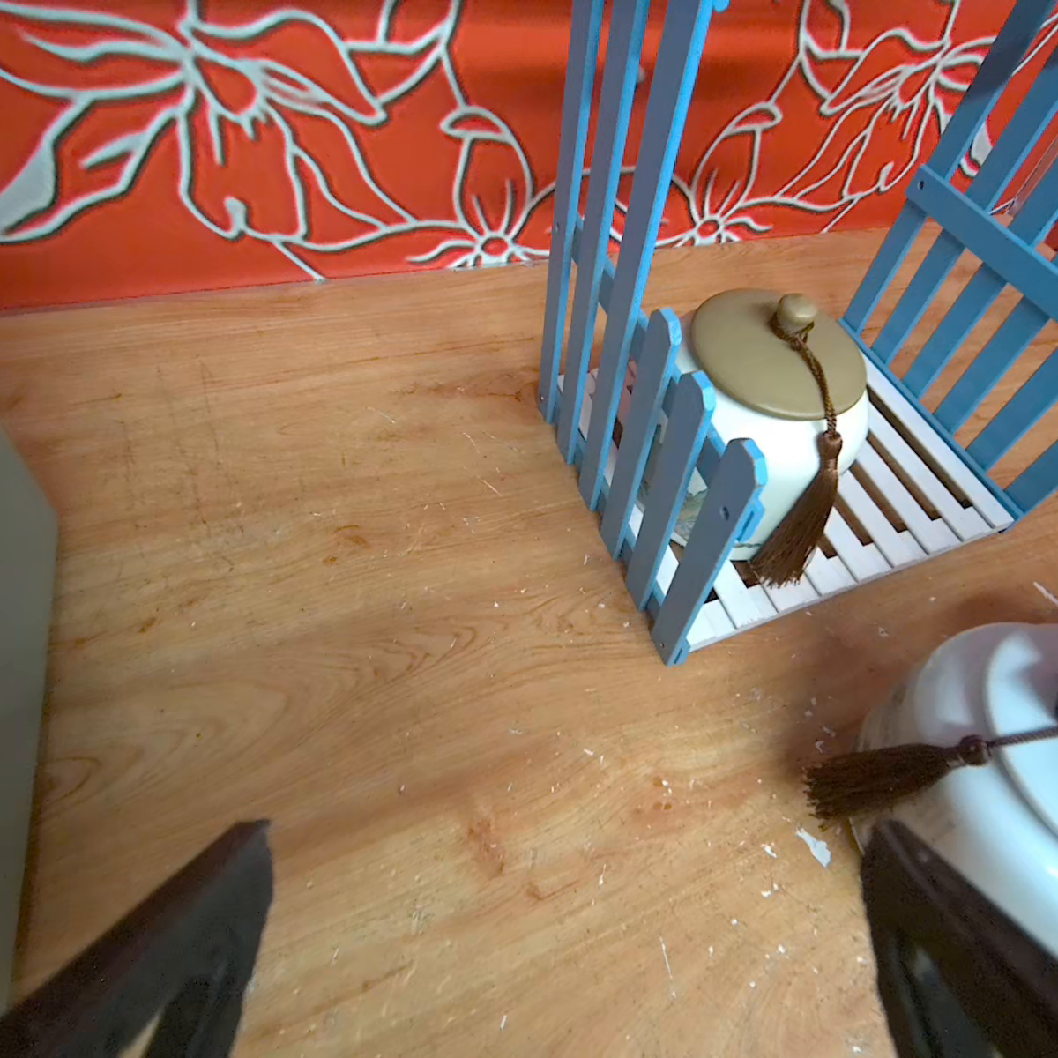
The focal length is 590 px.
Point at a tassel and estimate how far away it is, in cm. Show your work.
Location: (853, 784)
Edges: (809, 799), (1017, 733)
Apparent span = sqrt((1017 - 809)^2 + (799 - 733)^2) = 218 px
Actual span: about 9.6 cm
Distance from the camera = focal length * actual span / apparent span = 590 * 9.6 / 218 = 26.0 cm
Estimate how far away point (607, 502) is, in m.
0.357
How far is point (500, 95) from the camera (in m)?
0.459
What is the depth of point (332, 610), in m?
0.335
